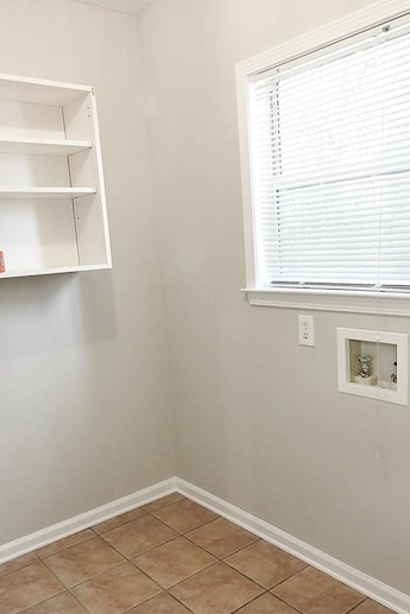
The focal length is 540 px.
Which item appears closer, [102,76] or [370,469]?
[370,469]

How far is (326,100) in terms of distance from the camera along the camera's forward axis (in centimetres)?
208

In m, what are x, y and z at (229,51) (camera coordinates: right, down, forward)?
(0.11, -1.08, 2.41)

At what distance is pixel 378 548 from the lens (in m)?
2.06

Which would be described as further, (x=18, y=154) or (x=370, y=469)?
(x=18, y=154)

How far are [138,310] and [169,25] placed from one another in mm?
1402

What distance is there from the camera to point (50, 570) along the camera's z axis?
2.48m

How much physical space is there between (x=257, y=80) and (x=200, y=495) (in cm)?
214

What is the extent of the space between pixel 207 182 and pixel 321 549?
1768 mm

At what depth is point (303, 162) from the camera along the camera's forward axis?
2197mm

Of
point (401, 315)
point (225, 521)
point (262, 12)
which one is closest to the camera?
point (401, 315)

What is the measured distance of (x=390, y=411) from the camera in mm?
1959

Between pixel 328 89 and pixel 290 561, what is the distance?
1999 mm

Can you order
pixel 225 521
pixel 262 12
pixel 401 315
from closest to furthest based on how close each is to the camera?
pixel 401 315
pixel 262 12
pixel 225 521

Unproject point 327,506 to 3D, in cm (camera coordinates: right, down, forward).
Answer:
(53, 87, 226)

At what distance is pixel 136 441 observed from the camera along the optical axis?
3.02 metres

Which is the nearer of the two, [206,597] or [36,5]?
[206,597]

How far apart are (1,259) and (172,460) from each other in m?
1.54

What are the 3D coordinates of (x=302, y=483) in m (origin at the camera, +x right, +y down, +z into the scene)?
(0.44, 0.81, 2.37)

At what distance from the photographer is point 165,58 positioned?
2771 millimetres

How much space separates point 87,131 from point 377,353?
1.61m

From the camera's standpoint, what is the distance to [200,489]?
300 cm

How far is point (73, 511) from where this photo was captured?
9.21 feet
